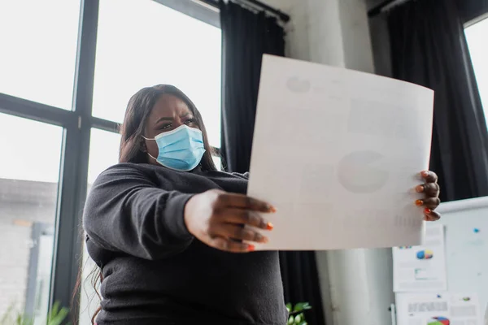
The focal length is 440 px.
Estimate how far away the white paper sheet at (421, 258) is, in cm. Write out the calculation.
Edges: (429, 224), (428, 291)
True size ≈ 30.1 cm
Size in the image = √((429 - 428)² + (291 - 224)²) = 67 px
Distance = focal length × true size / size in the image = 440 × 30.1 / 67 = 197.7 cm
